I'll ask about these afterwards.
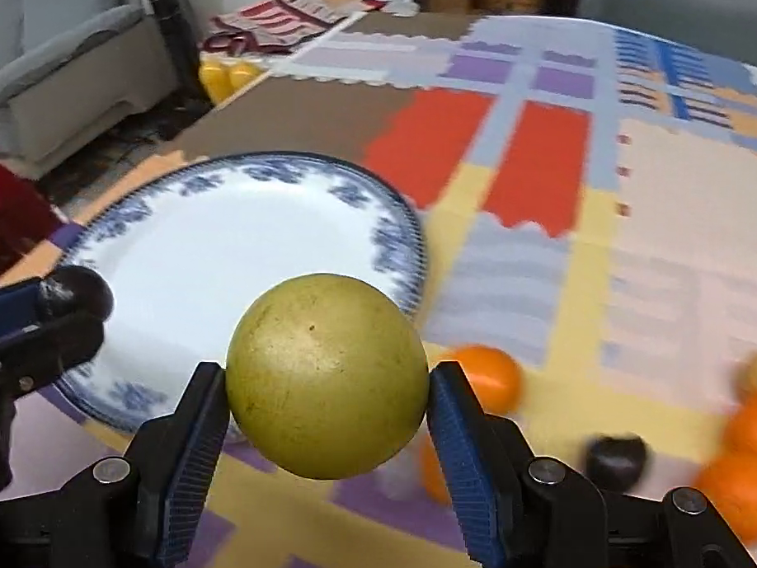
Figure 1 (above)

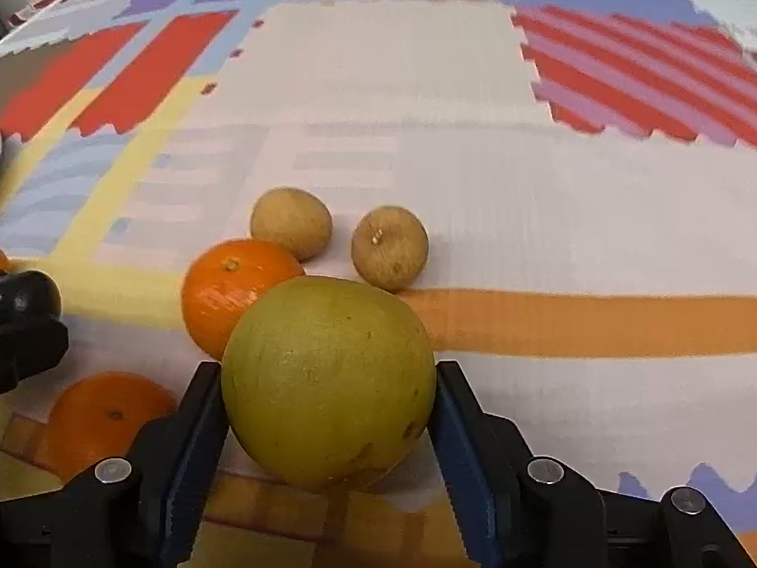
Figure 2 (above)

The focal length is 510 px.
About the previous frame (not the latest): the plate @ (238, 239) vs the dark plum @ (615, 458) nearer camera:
the dark plum
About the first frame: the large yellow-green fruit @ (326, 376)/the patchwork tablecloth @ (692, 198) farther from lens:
the patchwork tablecloth
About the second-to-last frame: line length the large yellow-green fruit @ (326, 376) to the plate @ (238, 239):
0.209 m
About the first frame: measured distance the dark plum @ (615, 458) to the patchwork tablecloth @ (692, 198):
0.223 m
